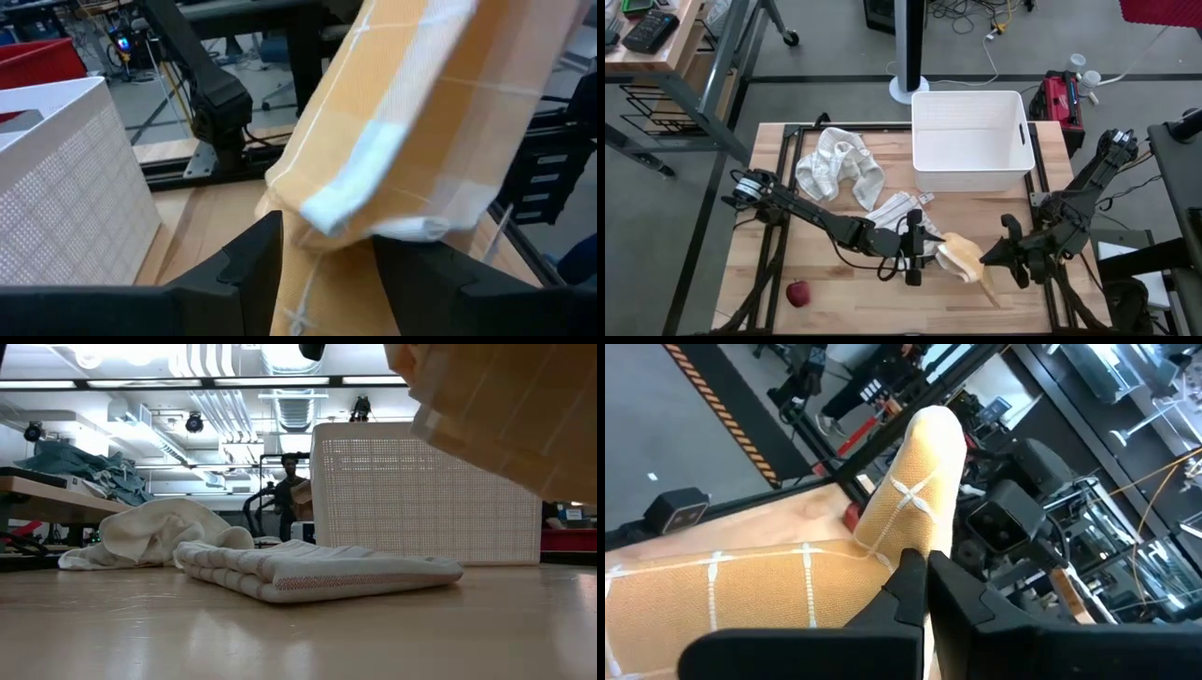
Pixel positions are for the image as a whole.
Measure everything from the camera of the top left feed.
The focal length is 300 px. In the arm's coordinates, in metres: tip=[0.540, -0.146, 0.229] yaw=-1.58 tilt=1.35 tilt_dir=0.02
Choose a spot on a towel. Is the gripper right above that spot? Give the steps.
Towel: at (321, 270)
Where the gripper would land: (328, 223)
Gap right in the picture ≈ -0.004 m
Gap up in the picture ≈ -0.010 m
Picture right, in the arm's axes = (cos(yaw), sin(yaw)) = (cos(-1.58), sin(-1.58)) = (-0.009, -1.000)
Picture up, in the arm's axes = (-sin(yaw), cos(yaw)) = (1.000, -0.009)
Move = gap right × picture right + gap up × picture up = -0.004 × (-0.009, -1.000) + (-0.010) × (1.000, -0.009) = (-0.010, 0.004) m
Target = tip + move = (0.540, -0.146) + (-0.010, 0.004) = (0.530, -0.142) m
Distance to move = √((-0.010)² + 0.004²) = 0.011 m
Lined up (within 0.02 m)? 0.011 < 0.02, so yes
